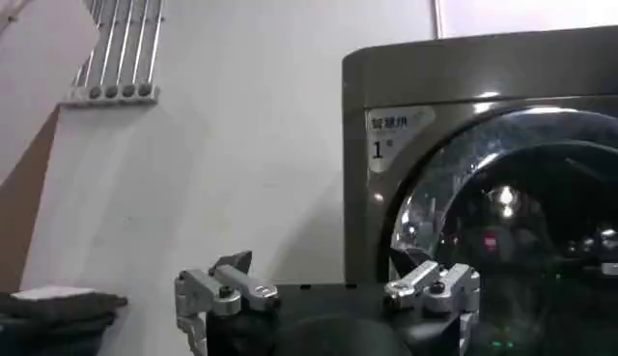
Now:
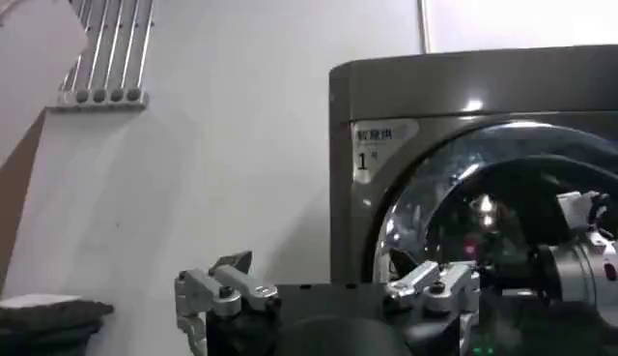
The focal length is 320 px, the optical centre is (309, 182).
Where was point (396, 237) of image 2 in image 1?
[411, 230]
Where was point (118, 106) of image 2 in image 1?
[129, 102]
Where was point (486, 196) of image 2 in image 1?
[506, 186]
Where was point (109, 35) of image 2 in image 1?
[120, 31]
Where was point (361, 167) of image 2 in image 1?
[376, 156]
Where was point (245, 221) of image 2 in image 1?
[256, 215]
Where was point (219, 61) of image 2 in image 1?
[229, 55]
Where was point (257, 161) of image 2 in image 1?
[267, 154]
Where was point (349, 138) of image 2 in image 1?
[363, 127]
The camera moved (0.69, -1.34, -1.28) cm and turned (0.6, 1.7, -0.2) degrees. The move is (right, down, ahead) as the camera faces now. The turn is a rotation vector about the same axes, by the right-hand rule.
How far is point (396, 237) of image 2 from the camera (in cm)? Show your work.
Same point in image 1: (411, 230)
Lens distortion: small
With the camera's turn undone = (411, 230) rotated by (-0.6, -1.7, 0.2) degrees = (401, 233)
Disparity in x = 401 − 396 = 5 px, too small to triangulate
Depth by eye ≈ 58.6 cm
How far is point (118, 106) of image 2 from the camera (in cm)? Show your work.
Same point in image 1: (129, 102)
Lens distortion: small
With the camera's turn undone = (129, 102) rotated by (-0.6, -1.7, 0.2) degrees = (117, 104)
Disparity in y = 104 − 106 = -2 px, too small to triangulate
Depth by eye ≈ 171.3 cm
